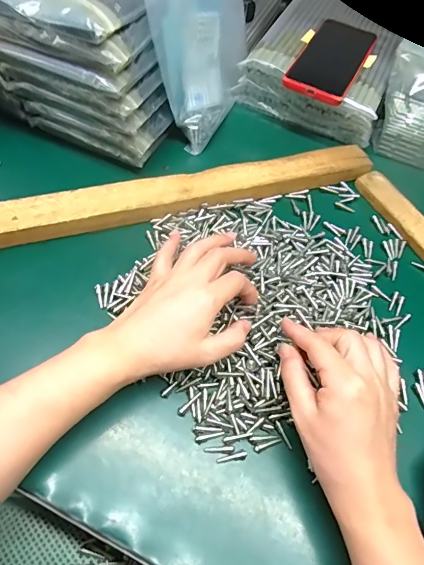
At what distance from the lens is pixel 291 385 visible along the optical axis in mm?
300

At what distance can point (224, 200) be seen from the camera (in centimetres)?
44.0

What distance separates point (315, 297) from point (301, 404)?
132 mm

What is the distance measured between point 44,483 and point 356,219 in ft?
1.334

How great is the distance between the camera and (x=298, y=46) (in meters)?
0.510

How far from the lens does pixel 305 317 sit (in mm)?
366

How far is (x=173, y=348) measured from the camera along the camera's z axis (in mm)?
298

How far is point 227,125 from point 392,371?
1.295ft

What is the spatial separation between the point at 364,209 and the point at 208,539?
379 mm

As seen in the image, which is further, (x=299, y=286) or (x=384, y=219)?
(x=384, y=219)

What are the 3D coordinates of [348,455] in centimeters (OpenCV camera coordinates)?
(9.1, 11.6, 26.5)

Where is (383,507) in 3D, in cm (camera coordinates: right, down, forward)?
(11.2, 14.7, 25.8)

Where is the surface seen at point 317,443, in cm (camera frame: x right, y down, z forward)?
(7.3, 11.2, 27.4)

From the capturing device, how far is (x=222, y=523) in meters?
0.294

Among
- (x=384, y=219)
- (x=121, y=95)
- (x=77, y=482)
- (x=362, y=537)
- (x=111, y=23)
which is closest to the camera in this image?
(x=362, y=537)

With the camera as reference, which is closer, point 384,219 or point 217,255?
point 217,255

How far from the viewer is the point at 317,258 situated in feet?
1.369

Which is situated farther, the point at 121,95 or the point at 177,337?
the point at 121,95

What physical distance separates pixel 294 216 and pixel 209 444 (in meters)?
0.266

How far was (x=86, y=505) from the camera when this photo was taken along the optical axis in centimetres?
29.0

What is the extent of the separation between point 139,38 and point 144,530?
430 millimetres

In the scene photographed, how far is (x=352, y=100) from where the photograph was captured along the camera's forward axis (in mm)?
477

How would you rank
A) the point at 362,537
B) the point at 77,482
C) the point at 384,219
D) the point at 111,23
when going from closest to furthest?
the point at 362,537, the point at 77,482, the point at 111,23, the point at 384,219
